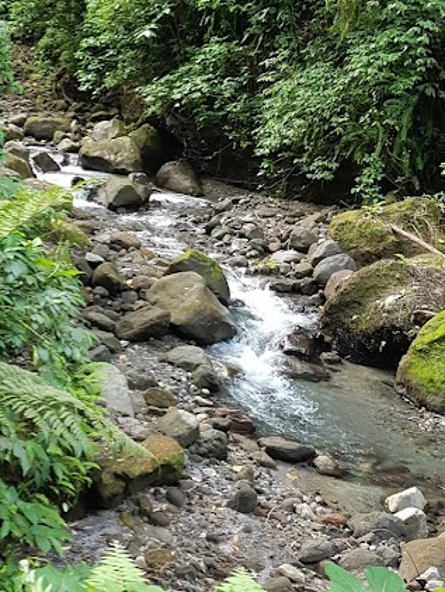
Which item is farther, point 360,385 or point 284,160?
point 284,160

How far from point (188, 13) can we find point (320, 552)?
8.11 m

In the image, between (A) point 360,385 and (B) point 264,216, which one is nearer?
(A) point 360,385

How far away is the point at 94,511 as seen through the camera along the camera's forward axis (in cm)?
314

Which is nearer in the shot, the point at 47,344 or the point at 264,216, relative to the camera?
the point at 47,344

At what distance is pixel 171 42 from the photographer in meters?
9.95

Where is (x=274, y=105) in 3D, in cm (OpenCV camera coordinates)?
(58, -211, 812)

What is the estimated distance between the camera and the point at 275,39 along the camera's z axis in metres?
8.84

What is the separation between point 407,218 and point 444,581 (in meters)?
4.01

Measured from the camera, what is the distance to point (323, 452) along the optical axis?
450cm

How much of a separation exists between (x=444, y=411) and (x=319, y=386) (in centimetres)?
81

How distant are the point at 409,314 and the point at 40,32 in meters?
9.31

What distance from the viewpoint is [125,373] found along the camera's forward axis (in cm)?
459

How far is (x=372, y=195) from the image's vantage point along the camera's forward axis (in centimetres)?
730

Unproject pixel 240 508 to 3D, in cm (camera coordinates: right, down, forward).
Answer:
(7, 98, 364)

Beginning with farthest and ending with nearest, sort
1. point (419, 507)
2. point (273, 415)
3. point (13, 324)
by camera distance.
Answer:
point (273, 415) > point (419, 507) > point (13, 324)

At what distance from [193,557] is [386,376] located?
9.10 feet

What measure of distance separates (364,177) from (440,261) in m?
1.66

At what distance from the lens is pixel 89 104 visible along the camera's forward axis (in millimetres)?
10969

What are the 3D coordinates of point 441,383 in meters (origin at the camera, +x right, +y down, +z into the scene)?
(1.41, 0.55, 5.14)

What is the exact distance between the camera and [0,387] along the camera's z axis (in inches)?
83.8

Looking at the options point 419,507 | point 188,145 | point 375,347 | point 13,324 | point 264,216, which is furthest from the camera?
point 188,145

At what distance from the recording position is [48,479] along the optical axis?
2.42 meters
